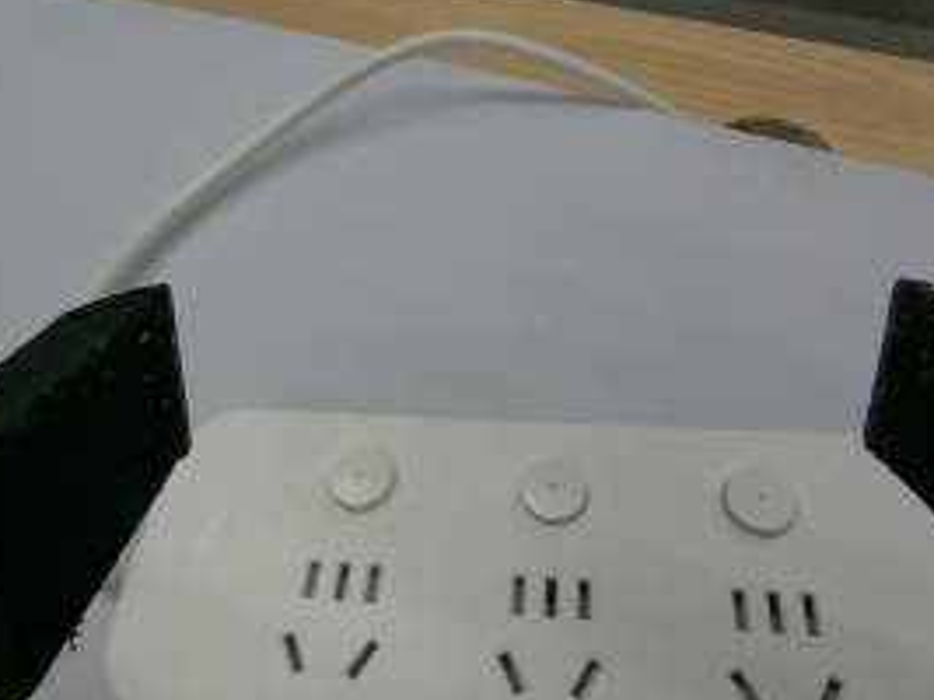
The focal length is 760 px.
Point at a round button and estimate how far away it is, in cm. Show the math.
Pixel: (760, 505)
Endpoints: (738, 525), (783, 481)
Size in pixels = sqrt((783 - 738)**2 + (525 - 481)**2) = 63 px
Actual size ~ 1.3 cm
Depth = focal length * actual size / size in pixels = 760 * 1.3 / 63 = 15.7 cm
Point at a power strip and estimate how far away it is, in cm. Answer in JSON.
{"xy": [418, 561], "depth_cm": 15.6}
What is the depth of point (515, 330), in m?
0.232
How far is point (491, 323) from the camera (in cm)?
23.4
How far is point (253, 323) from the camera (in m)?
0.242
